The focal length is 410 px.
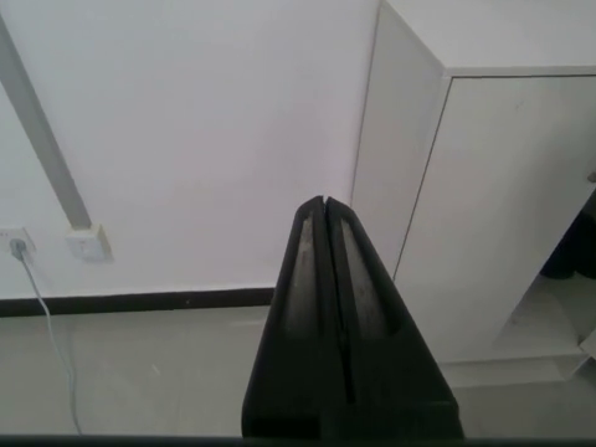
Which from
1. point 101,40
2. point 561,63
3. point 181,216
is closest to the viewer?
point 561,63

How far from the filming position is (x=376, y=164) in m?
0.65

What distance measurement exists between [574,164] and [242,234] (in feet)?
2.03

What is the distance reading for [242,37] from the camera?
613 mm

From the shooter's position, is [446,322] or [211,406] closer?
[446,322]

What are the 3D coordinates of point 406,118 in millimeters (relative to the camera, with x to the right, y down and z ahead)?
(134, -130, 507)

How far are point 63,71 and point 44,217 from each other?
0.34 meters

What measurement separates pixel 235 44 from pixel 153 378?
29.67 inches

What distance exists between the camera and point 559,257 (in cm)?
76.7

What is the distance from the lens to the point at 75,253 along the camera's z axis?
2.858 feet

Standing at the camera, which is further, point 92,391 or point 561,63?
point 92,391

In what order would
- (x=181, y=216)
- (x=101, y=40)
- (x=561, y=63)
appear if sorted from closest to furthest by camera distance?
(x=561, y=63)
(x=101, y=40)
(x=181, y=216)

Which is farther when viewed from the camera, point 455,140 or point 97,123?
point 97,123

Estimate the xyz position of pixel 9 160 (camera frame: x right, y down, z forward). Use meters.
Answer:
(-0.522, -0.113, 0.725)

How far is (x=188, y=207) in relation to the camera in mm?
834

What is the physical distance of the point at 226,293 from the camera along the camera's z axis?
103.1cm

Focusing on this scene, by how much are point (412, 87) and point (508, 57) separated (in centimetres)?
10.8

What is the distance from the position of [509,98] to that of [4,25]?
0.67 meters

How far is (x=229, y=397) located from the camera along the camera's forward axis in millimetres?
918

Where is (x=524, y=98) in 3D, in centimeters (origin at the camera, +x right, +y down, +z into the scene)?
(22.6, -12.5, 40.9)

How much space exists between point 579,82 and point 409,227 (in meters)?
0.23

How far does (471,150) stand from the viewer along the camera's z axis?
44.6 centimetres

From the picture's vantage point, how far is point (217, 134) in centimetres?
72.2
